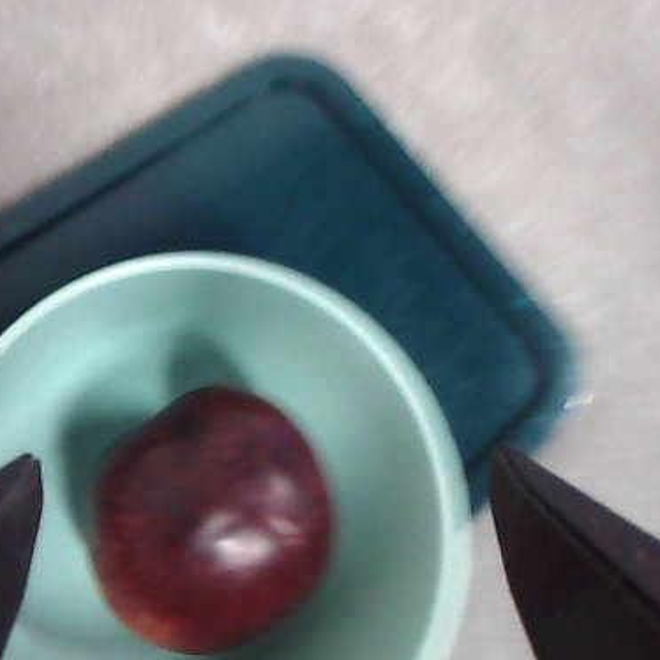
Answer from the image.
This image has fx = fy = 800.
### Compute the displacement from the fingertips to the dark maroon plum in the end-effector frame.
Travel 13mm to the left, 43mm down and 46mm forward.

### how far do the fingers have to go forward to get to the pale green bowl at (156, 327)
It's 96mm.

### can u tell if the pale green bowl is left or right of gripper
Left, no doubt.

